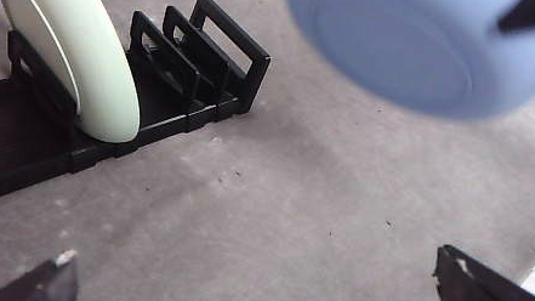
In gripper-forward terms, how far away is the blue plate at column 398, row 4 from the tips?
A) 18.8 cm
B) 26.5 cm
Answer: B
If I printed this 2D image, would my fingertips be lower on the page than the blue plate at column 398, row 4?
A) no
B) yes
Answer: B
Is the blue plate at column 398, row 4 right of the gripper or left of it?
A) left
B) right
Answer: B
